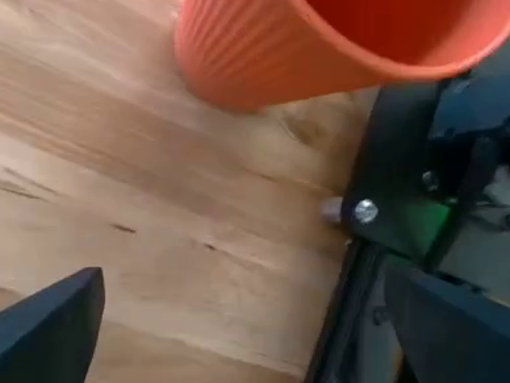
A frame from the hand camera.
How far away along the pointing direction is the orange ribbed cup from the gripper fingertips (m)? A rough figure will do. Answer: 0.02 m.
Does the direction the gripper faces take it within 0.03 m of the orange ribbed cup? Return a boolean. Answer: False
